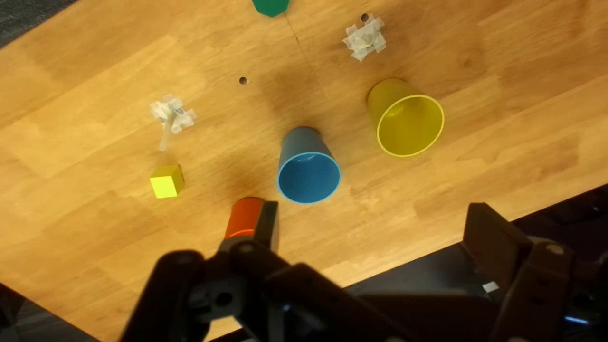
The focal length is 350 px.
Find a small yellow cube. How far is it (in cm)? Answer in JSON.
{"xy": [167, 177], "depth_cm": 45.7}
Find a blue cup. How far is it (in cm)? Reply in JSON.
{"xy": [309, 177], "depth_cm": 46.8}
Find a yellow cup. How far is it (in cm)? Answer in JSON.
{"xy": [406, 112], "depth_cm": 45.5}
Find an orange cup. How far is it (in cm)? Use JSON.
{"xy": [245, 212], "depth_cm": 49.3}
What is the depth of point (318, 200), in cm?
43.4
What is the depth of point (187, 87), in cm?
42.1
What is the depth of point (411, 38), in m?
0.42
